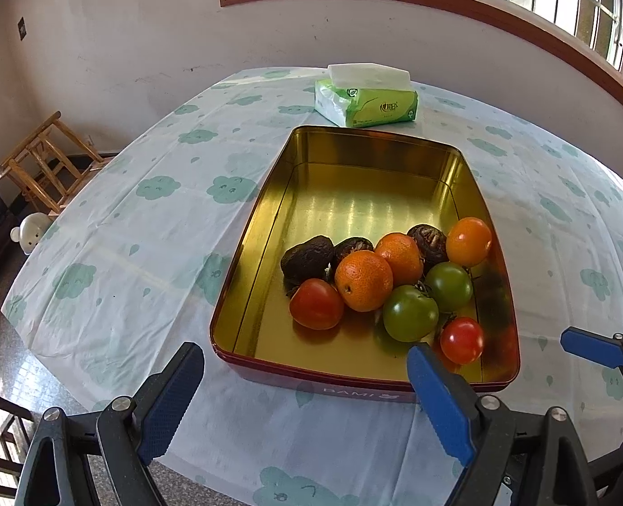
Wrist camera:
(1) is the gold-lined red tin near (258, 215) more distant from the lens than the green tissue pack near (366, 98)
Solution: No.
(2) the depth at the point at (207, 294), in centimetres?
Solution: 20.4 centimetres.
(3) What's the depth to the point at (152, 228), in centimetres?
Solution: 25.3 centimetres.
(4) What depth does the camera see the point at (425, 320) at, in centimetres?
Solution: 16.0 centimetres.
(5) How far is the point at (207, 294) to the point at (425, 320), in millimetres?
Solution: 159 millimetres.
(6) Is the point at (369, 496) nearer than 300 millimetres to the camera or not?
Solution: Yes.
